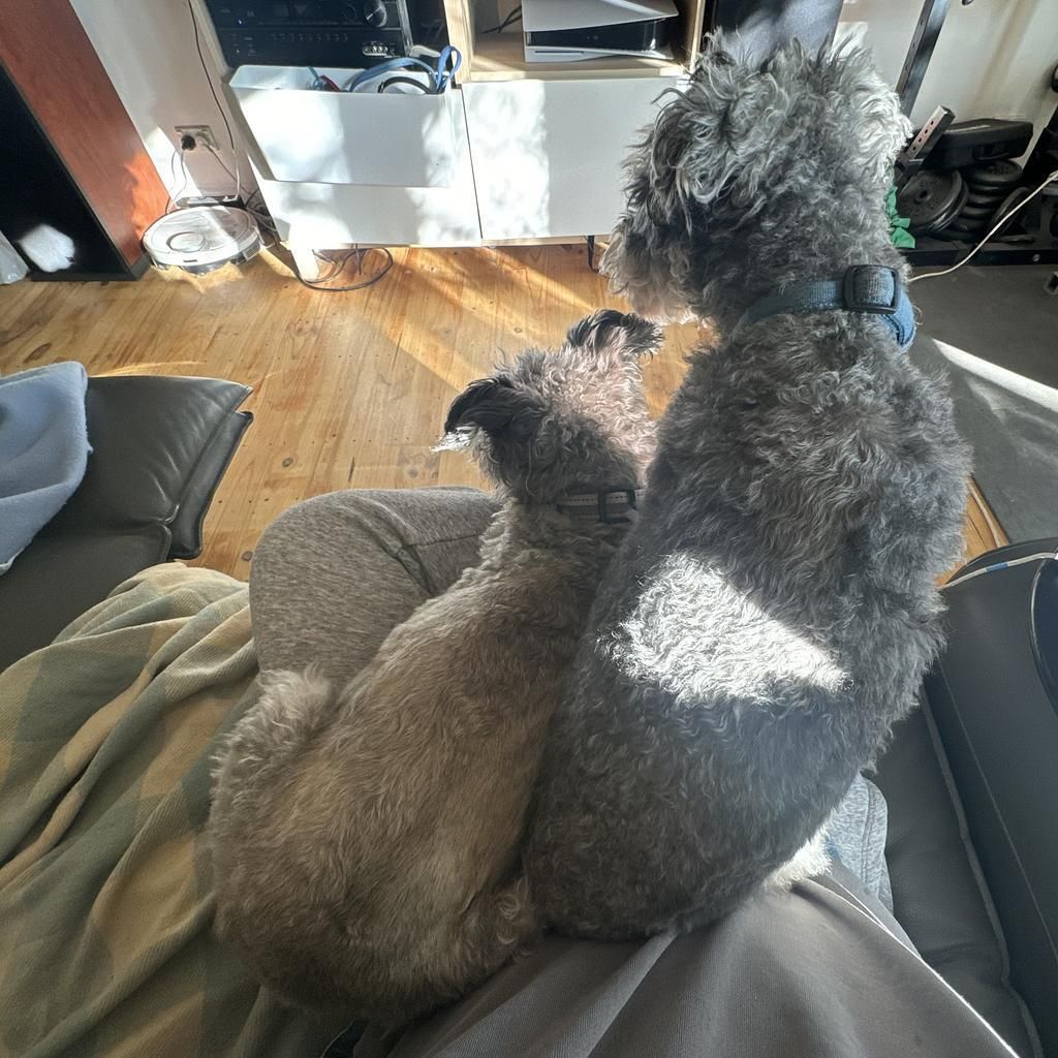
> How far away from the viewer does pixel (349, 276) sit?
~2.19 m
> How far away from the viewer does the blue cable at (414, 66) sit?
~1.83 m
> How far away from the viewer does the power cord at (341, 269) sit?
~2.21 m
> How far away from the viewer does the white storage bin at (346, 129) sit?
~1.79 m
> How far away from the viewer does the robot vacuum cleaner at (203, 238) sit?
~2.19 m
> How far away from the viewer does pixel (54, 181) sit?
~1.99 m
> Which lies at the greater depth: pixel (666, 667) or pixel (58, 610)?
pixel (58, 610)
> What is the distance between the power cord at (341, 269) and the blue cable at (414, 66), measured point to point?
~0.58 m
